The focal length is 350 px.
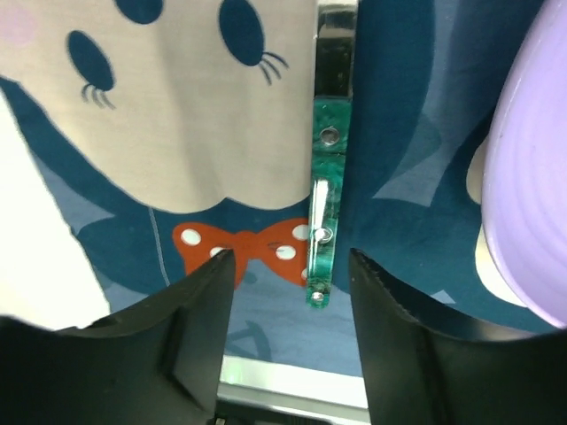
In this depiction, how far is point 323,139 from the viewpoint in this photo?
4.55 inches

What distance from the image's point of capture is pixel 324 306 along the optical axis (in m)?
0.183

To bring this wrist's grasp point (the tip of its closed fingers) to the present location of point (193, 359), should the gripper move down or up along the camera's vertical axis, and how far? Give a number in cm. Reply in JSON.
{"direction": "down", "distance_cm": 1.9}

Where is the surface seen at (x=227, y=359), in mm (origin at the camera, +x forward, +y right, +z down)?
(250, -44, 107)

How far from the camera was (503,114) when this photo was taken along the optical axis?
0.085m

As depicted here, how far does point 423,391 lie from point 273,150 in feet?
0.301

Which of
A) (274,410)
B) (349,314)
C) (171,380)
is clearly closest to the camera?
(171,380)

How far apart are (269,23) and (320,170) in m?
0.050

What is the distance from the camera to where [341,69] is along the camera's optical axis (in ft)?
0.336

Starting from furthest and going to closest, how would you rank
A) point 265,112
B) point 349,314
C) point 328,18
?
point 349,314 > point 265,112 > point 328,18

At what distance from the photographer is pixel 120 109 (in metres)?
0.127

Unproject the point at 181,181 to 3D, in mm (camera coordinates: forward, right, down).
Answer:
(146, -45, -14)

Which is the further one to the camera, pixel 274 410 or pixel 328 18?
pixel 274 410

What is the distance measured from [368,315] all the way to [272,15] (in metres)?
0.094

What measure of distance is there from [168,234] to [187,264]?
22 millimetres

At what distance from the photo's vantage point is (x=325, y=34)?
98mm

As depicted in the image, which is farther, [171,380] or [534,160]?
[534,160]

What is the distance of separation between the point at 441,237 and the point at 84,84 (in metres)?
0.149

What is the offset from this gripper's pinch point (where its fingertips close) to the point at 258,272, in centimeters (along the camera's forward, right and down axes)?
(2.9, -1.6, 1.1)

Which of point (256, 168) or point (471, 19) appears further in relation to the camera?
point (256, 168)

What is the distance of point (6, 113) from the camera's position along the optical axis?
0.137 meters

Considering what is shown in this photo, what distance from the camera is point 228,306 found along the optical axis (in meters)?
0.134

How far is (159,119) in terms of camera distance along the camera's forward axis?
128mm

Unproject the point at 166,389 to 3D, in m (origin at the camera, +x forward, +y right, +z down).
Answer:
(0.071, -0.025, 0.036)

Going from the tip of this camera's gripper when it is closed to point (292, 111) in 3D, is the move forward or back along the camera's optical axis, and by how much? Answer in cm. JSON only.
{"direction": "back", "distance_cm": 3.2}

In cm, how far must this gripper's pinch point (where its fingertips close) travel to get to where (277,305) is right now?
5.6
